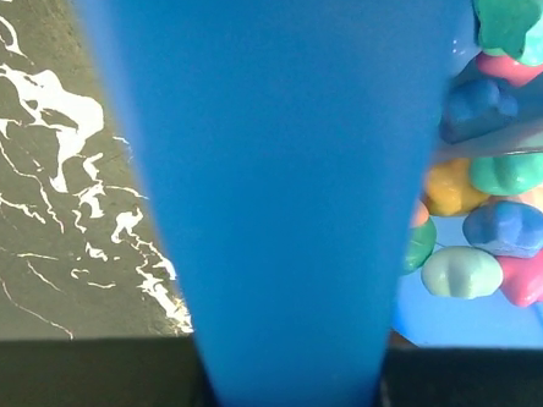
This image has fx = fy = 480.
Point (x=7, y=56) — depth? Answer in inches. No need to be exact.
=> 7 inches
Give the depth of point (x=65, y=36) relative to the camera. Answer in inches. No need to be exact.
=> 7 inches
Is point (x=21, y=97) farther from the camera than point (x=14, y=262), or is it the other way around?
=> point (x=14, y=262)
